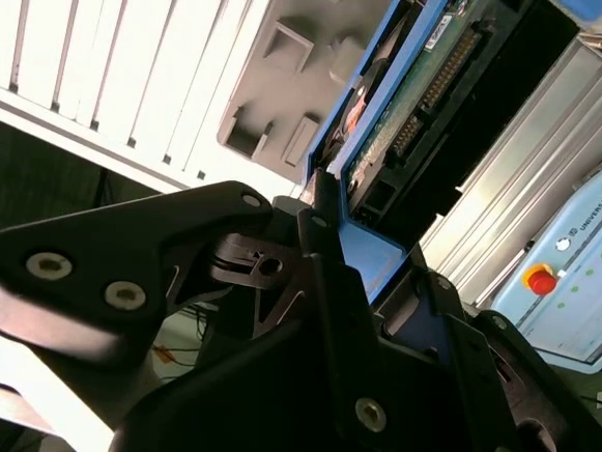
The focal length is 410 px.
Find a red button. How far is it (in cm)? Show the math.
Location: (542, 282)
Edge pixels: (533, 274), (550, 291)
Span in pixels = √((550 - 533)² + (291 - 274)²) = 24 px
Physical span ≈ 2.9 cm
Distance from the camera = focal length · physical span / span in pixels = 410 · 2.9 / 24 = 49.5 cm
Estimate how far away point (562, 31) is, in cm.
10.7
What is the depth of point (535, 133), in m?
0.44
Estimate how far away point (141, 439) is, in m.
0.05
